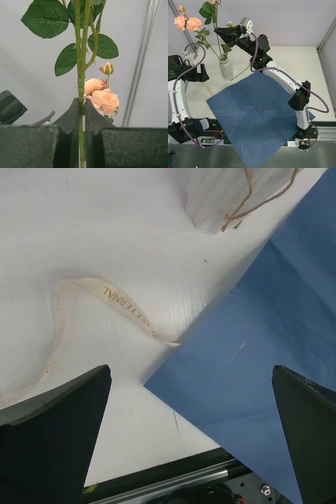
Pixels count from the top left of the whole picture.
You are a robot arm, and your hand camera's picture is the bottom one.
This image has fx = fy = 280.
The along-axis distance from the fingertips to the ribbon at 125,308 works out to 17.4 centimetres.
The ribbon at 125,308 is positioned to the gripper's left.
